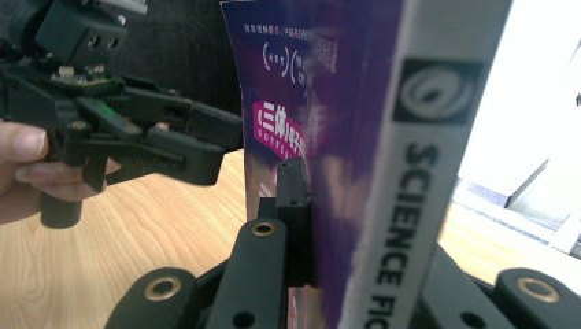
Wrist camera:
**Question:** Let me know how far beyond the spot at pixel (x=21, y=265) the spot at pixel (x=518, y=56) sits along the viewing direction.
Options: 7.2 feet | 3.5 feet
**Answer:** 3.5 feet

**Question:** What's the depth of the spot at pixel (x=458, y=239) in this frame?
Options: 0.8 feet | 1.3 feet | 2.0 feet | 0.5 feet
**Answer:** 1.3 feet

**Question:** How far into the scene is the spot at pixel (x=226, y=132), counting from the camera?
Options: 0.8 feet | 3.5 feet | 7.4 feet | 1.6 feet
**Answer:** 0.8 feet

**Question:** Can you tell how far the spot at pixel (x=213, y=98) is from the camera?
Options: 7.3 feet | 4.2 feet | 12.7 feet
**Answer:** 4.2 feet

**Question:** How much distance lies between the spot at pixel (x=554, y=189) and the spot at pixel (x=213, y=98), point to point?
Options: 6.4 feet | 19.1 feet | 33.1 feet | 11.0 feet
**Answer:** 6.4 feet

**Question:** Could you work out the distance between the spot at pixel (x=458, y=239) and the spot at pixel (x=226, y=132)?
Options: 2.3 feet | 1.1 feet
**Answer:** 1.1 feet

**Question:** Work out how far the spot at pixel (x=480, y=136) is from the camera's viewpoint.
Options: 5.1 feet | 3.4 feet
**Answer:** 5.1 feet

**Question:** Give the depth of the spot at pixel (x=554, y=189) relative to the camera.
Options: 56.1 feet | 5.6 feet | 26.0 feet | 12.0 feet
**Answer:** 5.6 feet

